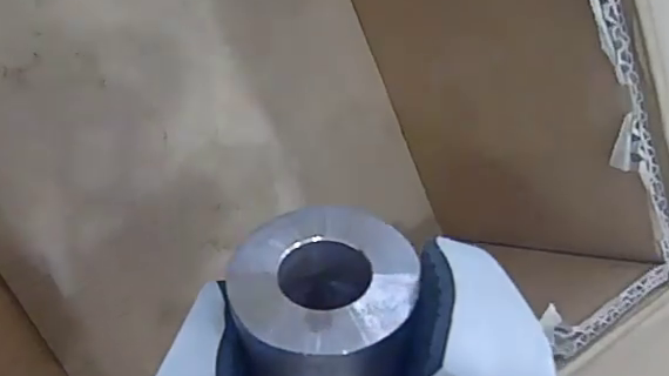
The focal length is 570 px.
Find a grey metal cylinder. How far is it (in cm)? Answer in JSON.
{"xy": [322, 289], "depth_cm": 12.3}
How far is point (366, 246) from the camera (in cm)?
11.6
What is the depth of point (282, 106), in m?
0.300
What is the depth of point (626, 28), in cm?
19.2
